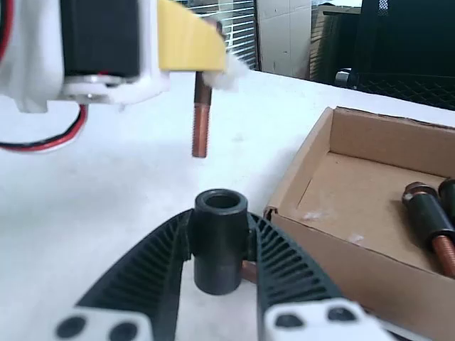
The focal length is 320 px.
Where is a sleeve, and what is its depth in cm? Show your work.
Pixel: (220, 249)
Opposite edges: (218, 189), (218, 295)
Size in pixels = 295 - 189 = 106 px
Actual size ≈ 4.0 cm
Depth = focal length * actual size / size in pixels = 320 * 4.0 / 106 = 12.1 cm
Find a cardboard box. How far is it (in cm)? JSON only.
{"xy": [308, 235], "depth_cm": 14.6}
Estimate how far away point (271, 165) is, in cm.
26.7
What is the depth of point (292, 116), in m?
0.351
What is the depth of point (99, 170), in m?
0.255
